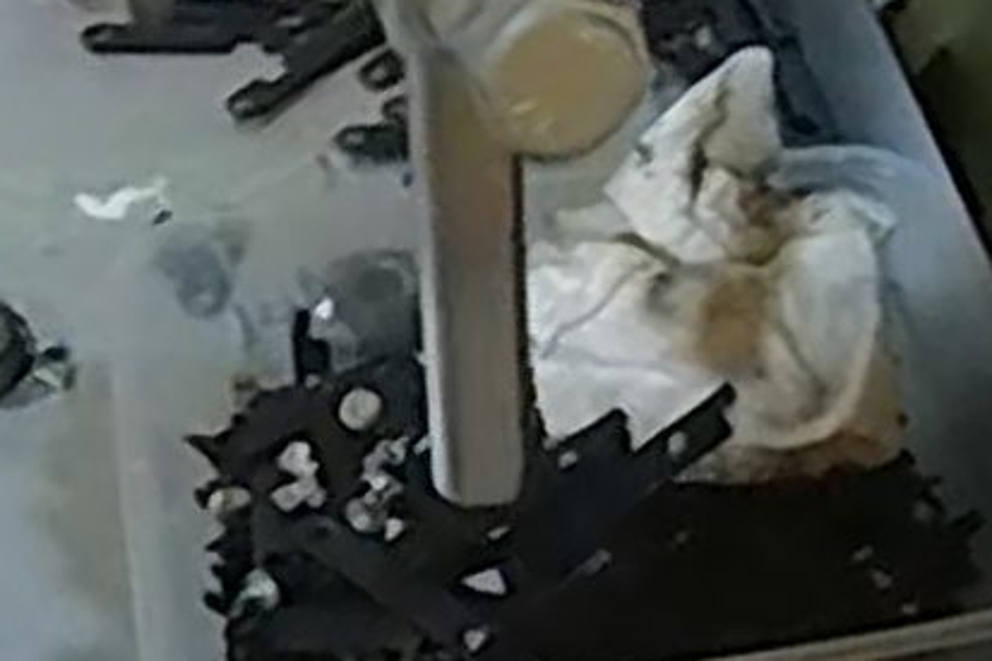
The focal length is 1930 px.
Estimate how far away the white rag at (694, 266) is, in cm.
36.5
